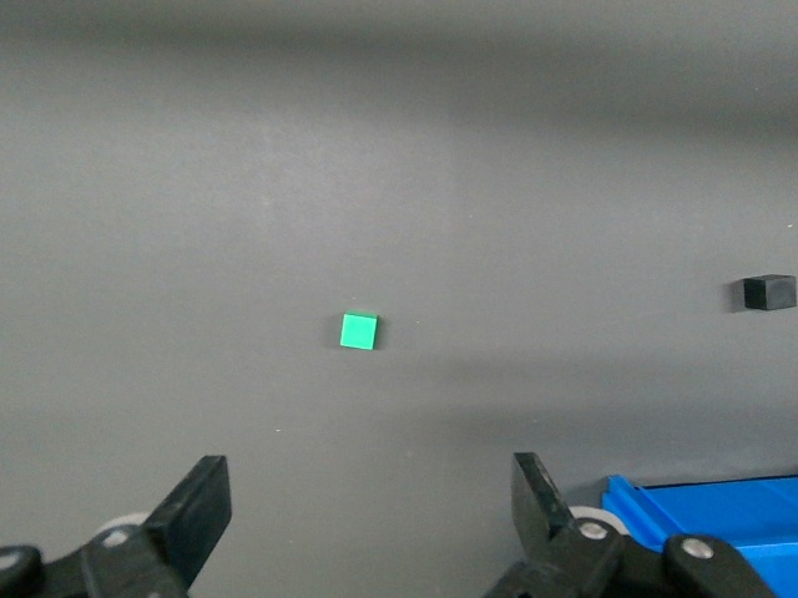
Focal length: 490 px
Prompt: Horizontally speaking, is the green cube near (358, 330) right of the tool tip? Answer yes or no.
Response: No.

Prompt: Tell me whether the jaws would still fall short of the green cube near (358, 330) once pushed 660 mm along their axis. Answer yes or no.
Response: No.

